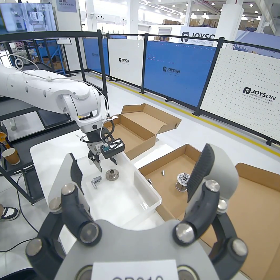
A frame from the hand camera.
The camera sees the white pegboard panel @ (258, 116) at a depth of 1.52 meters.
In the comparison between the blue panel @ (172, 71) and pixel (210, 57), the closer to the camera is pixel (210, 57).
Relative to the camera, pixel (192, 110) sits at a depth of 2.23 meters.
By my estimate, the plain white panel @ (125, 61) is 2.81 meters from the camera.
Pixel (16, 230) appears at a camera distance of 0.78 meters.
Pixel (133, 82) is at a depth of 2.86 meters.
The distance from the camera to pixel (157, 154) comes out to 0.61 meters.
